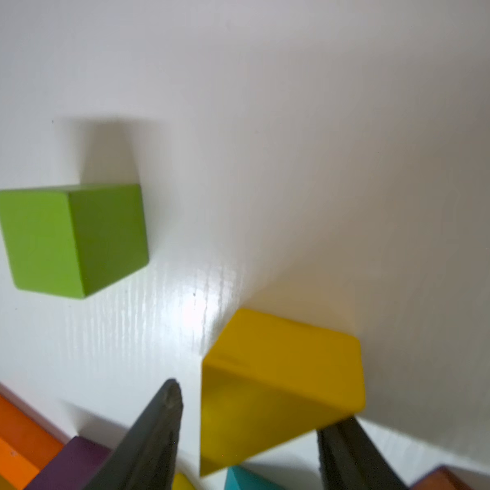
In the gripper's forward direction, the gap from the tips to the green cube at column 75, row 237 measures 0.011 metres.
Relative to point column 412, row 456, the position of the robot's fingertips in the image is higher.
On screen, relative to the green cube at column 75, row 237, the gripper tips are lower.
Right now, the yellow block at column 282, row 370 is 0.029 metres from the gripper tips.
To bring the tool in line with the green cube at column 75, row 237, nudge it left.
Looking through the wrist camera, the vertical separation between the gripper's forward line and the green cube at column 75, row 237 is 0.052 metres up.
